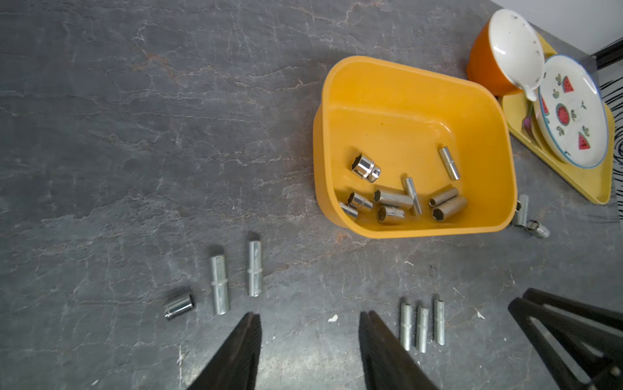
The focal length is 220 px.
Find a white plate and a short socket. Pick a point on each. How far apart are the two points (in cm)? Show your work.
White plate: pixel (565, 127), depth ≈ 40.9 cm
Short socket: pixel (358, 202), depth ≈ 24.4 cm
Difference across the image ≈ 44.6 cm
Depth difference = 40.9 − 24.4 = 16.5 cm
Distance = √(difference across the image² + depth difference²) = √(44.6² + 16.5²) = 47.6 cm
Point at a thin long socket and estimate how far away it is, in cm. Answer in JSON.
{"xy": [254, 271], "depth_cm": 20.6}
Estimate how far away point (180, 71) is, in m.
0.22
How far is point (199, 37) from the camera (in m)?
0.23
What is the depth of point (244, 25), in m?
0.25
